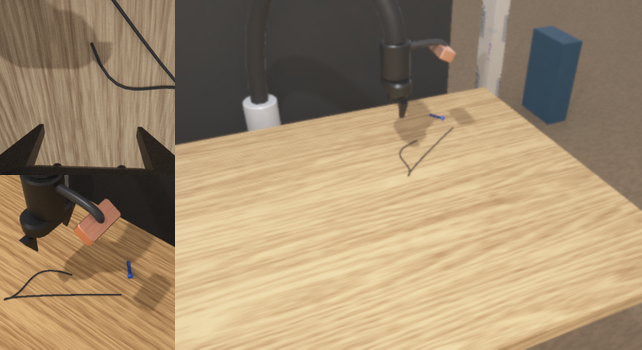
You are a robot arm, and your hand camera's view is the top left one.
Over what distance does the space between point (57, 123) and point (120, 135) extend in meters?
0.099

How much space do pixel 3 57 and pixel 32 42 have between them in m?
0.044

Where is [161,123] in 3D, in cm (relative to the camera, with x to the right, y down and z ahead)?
(11.1, 5.4, 26.3)

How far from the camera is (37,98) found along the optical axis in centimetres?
25.0

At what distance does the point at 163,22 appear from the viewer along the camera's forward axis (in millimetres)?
199

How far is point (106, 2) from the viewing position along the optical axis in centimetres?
19.2

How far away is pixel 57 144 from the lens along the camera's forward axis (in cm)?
28.9

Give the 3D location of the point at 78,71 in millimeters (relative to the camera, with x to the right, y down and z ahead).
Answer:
(-12, -21, 229)

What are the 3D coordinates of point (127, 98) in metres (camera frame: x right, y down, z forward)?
(0.056, 0.015, 0.245)

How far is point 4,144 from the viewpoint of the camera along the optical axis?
0.956 feet

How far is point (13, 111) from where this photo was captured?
261 mm

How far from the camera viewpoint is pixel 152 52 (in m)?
0.211

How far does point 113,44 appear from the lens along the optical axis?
0.212 metres

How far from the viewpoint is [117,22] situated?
7.90 inches
